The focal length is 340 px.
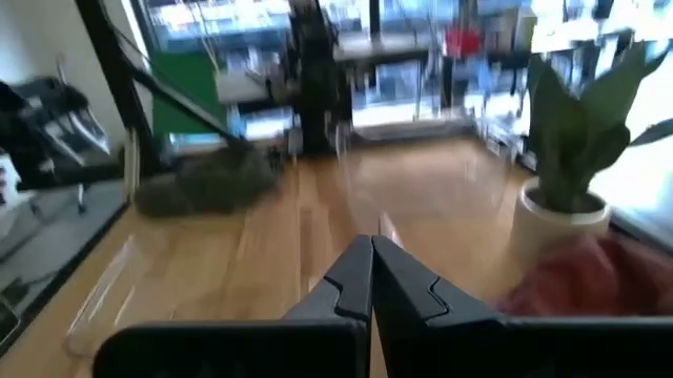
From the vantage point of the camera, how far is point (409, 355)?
67 millimetres

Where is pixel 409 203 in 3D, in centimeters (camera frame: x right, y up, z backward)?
(10.7, -2.2, -54.9)

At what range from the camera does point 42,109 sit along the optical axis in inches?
31.22

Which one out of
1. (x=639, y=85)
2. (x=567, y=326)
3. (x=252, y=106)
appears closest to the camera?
(x=567, y=326)

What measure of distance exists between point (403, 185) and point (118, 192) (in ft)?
1.839

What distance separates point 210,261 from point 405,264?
0.433 m

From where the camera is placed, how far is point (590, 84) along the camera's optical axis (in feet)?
1.205

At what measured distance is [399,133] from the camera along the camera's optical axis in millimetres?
810

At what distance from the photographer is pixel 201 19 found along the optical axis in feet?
8.959

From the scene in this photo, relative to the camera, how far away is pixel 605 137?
12.27 inches

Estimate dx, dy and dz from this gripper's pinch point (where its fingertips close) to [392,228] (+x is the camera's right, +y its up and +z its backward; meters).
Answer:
(0.061, -0.038, -0.385)

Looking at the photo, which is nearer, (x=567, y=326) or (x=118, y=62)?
(x=567, y=326)

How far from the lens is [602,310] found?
27.4 cm

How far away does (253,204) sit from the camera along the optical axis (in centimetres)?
58.5

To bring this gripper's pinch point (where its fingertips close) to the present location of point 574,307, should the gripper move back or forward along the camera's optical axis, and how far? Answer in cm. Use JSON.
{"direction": "forward", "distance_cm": 16.9}

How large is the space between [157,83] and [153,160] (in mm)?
170

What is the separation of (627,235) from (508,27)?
2.477 m

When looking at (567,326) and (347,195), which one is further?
(347,195)

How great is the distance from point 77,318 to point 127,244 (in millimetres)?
142

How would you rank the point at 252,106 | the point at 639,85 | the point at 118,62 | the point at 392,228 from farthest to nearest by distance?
the point at 252,106 > the point at 118,62 > the point at 392,228 > the point at 639,85

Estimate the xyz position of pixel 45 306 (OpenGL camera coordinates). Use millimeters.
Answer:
(-362, -142, -410)

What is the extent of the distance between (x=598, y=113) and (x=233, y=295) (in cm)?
43.1

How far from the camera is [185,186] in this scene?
1.869ft

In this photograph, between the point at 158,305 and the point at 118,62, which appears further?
the point at 118,62

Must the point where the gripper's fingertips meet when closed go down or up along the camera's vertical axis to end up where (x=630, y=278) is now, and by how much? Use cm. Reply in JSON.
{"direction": "down", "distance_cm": 5.7}

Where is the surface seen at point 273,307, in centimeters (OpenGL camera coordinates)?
(-7.7, -13.1, -37.9)

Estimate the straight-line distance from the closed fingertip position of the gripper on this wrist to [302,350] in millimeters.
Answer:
76
